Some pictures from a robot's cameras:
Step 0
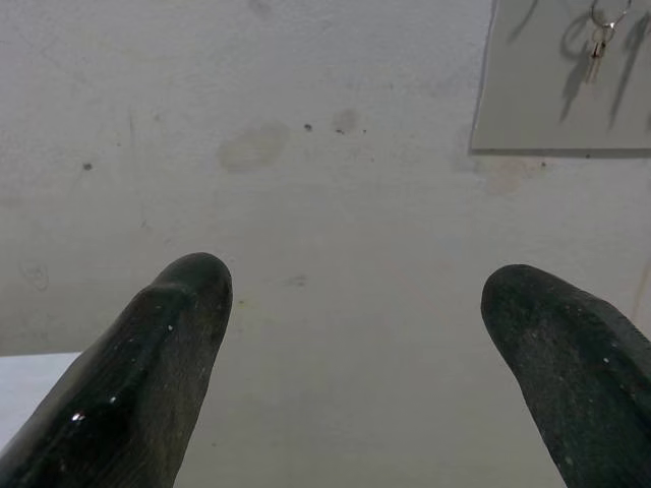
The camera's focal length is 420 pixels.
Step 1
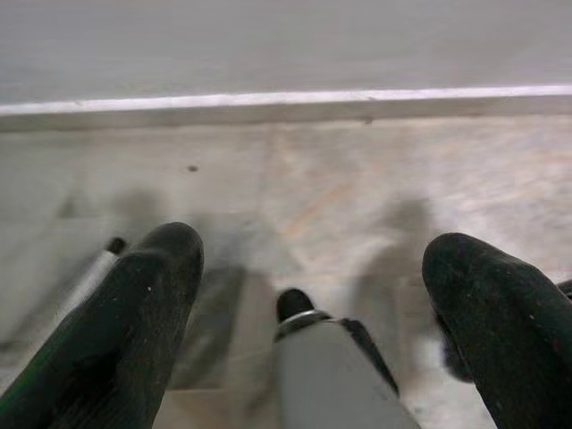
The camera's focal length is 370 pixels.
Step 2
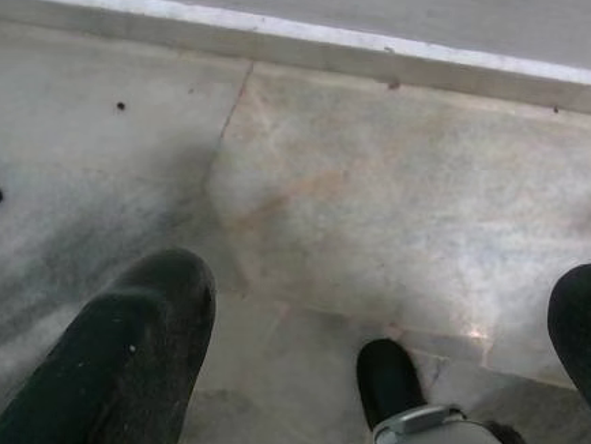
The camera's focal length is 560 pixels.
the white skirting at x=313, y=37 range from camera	624 mm
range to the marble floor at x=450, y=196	663 mm
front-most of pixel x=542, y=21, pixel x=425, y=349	pixel x=542, y=21
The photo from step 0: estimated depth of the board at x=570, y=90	464 mm
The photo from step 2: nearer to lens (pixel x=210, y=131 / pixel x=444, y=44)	pixel x=444, y=44
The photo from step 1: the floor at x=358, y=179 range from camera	682 mm
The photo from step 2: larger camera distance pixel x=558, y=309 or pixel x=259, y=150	pixel x=259, y=150
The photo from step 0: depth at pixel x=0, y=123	431 mm
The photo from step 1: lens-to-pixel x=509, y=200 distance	672 mm
